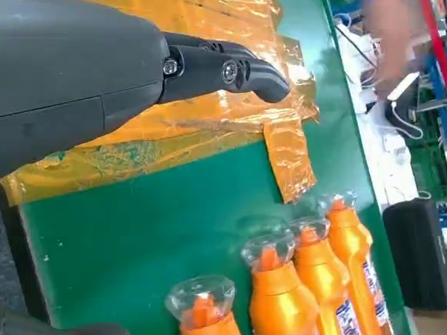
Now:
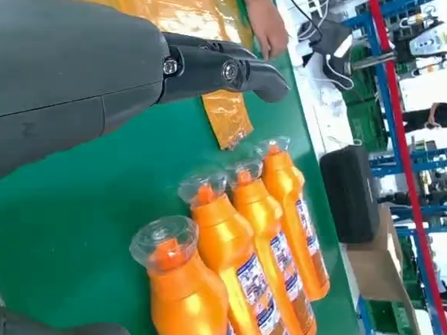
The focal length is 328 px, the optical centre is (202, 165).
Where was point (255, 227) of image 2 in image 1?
[319, 294]
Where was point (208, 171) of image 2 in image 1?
[273, 230]
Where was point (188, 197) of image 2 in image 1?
[250, 259]
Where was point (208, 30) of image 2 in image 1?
hidden
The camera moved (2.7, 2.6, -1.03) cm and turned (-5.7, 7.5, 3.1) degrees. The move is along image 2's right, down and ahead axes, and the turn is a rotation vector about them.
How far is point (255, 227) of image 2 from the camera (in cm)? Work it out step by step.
In image 1: (319, 294)
Lens distortion: small
Corrected for the turn = (319, 294) rotated by (5.7, -7.5, -3.1) degrees = (275, 249)
Shift in y = 249 - 227 = 22 px
Pixels from centre = 249 - 165 = 84 px
Depth = (focal length * move down - pixels from centre * move ahead) / shift = (328 * 2.6 - 84 * (-1.03)) / 22 = (852.8 - (-86.52)) / 22 = 939.32 / 22 = 42.7 cm
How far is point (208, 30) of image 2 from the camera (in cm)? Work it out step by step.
In image 1: hidden, so can't triangulate
Estimated depth: about 51.3 cm
